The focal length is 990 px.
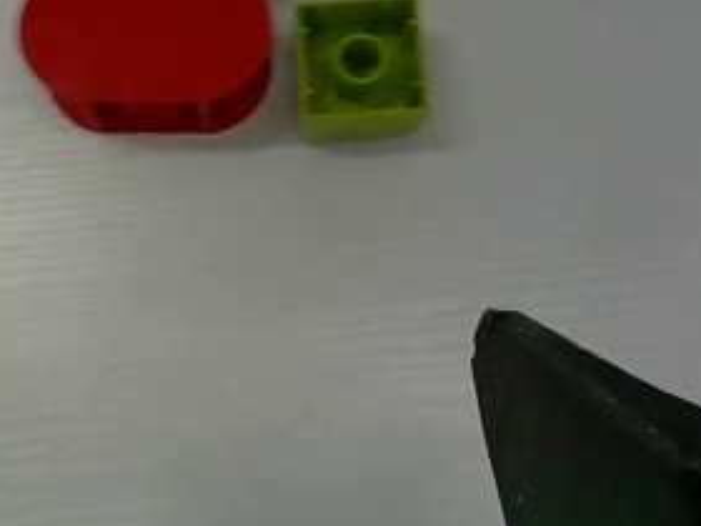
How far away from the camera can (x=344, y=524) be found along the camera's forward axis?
0.252m

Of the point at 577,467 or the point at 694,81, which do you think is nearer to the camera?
the point at 577,467

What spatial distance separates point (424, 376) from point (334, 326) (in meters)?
0.026

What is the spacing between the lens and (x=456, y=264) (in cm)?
26.4

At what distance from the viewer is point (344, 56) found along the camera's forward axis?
254mm

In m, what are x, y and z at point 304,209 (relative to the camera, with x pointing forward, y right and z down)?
(0.263, -0.013, -0.014)

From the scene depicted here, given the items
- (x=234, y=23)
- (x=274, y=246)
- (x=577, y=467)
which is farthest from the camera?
(x=274, y=246)

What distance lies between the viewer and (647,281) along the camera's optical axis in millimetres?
267

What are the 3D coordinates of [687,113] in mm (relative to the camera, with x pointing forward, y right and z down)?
(275, 89, -40)

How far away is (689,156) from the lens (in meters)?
0.273

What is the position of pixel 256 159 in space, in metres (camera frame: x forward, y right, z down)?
(0.264, -0.025, -0.028)

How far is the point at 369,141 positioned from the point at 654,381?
94mm

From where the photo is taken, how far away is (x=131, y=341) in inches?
10.01

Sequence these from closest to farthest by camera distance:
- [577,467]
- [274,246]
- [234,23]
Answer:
1. [577,467]
2. [234,23]
3. [274,246]

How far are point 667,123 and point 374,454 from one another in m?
0.117

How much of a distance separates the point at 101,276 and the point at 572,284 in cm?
12.2

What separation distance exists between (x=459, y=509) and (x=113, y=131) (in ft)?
0.432

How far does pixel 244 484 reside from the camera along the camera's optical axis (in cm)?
25.2

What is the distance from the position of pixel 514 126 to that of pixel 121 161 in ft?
0.347

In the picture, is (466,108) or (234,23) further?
(466,108)

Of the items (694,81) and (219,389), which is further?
(694,81)

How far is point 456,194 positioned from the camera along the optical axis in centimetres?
26.7

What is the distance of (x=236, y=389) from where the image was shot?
25.5 centimetres
